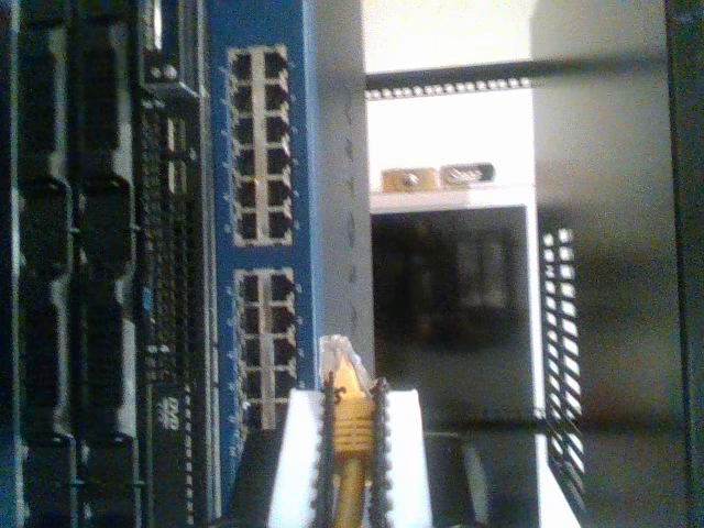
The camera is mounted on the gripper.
Camera distance of pixel (157, 437)?
0.289m.
Pixel (477, 28) farther than pixel (69, 396) by?
0.411m.
how far away is pixel (83, 161) from the camera in this shot
0.294m.
So is pixel (285, 70) further from the camera than 0.44m, would you say? Reply YES or NO.
NO.
Measure pixel (477, 28) to pixel (83, 161), straight line.
0.516m.
From the camera, how far is pixel (650, 510)?
0.348m.
Is the separation between pixel (659, 404) and the camera under 0.2m? Reply YES or NO.
NO.
